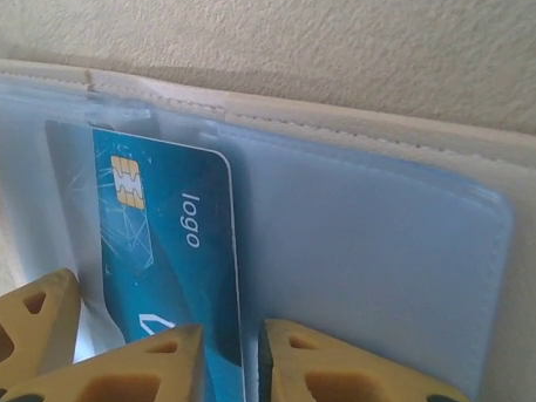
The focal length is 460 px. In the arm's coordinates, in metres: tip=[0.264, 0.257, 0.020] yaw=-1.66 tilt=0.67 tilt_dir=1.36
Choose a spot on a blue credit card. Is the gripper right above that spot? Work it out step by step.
Blue credit card: at (174, 238)
Where the gripper would land: (236, 341)
Offset right in the image ≈ -0.015 m
Offset up in the image ≈ 0.020 m
Image right, in the arm's axes = (cos(yaw), sin(yaw)) = (cos(-1.66), sin(-1.66)) = (-0.089, -0.996)
Image up, in the arm's axes = (-sin(yaw), cos(yaw)) = (0.996, -0.089)
Move = offset right × image right + offset up × image up = -0.015 × (-0.089, -0.996) + 0.020 × (0.996, -0.089) = (0.021, 0.013) m
New position = tip + move = (0.264, 0.257) + (0.021, 0.013) = (0.285, 0.270) m
Distance to move = √(0.021² + 0.013²) = 0.025 m
Lined up (within 0.02 m)? 0.025 ≥ 0.02, so no
